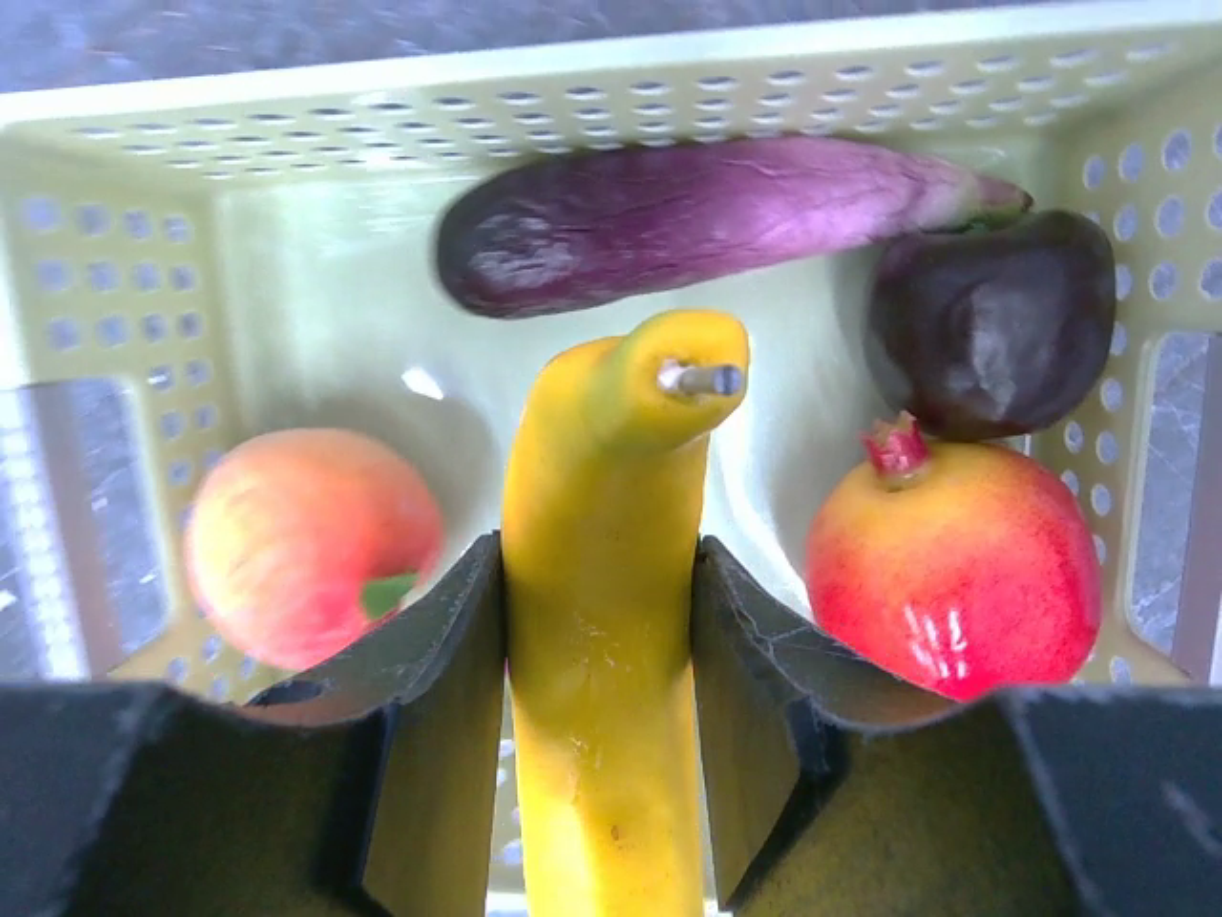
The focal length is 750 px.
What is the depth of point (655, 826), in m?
0.13
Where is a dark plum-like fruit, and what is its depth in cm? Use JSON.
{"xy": [993, 319], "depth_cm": 17.9}
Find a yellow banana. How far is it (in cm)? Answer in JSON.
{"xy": [608, 574], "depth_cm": 11.9}
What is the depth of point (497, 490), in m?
0.26
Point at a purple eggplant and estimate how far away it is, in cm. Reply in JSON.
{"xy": [688, 214], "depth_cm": 19.7}
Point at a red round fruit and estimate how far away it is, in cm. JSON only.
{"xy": [955, 566], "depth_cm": 18.1}
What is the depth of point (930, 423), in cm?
19.8
